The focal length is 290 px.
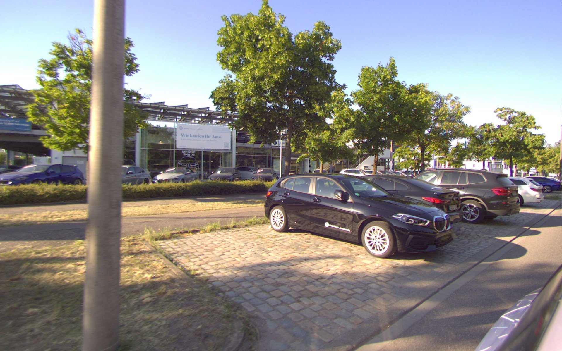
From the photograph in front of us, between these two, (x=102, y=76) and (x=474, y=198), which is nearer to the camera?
(x=102, y=76)

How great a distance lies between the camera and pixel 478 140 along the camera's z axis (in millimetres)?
38302

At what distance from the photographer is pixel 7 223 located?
265 inches

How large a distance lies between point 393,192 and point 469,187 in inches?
167

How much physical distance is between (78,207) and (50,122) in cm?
351

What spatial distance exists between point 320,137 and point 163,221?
46.5 ft

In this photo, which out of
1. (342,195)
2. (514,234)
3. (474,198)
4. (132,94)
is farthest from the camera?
(474,198)

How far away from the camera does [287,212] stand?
7.00 m

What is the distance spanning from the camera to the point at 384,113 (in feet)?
54.9

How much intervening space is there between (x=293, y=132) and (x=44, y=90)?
399 inches

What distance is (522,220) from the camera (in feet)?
30.4

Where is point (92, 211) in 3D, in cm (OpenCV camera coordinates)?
(-556, 114, 875)

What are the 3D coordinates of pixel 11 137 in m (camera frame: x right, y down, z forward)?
(-25.13, -3.13, 27.52)

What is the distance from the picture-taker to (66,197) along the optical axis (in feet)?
35.1

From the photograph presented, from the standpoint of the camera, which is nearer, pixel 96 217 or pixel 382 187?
pixel 382 187

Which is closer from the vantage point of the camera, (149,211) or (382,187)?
(382,187)

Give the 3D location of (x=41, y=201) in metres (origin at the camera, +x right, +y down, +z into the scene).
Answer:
(-8.31, 1.00, 10.21)

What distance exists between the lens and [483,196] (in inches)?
345

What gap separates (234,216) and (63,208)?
5574 millimetres

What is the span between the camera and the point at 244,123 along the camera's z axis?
13.6 m

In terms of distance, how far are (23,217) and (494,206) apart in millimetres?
13000

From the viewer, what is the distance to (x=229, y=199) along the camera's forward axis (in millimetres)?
12876

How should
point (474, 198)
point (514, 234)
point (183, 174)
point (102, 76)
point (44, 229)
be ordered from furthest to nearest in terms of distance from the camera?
point (183, 174) > point (474, 198) > point (514, 234) > point (44, 229) > point (102, 76)
